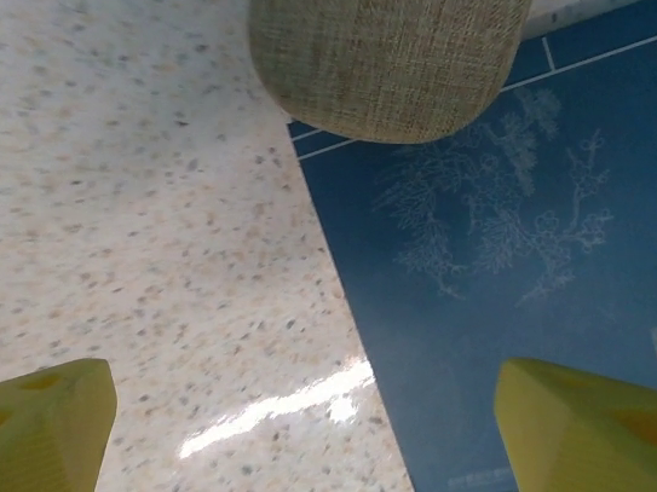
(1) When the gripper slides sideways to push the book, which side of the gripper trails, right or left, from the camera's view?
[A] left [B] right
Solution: A
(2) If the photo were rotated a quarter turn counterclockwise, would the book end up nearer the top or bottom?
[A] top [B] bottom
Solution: A
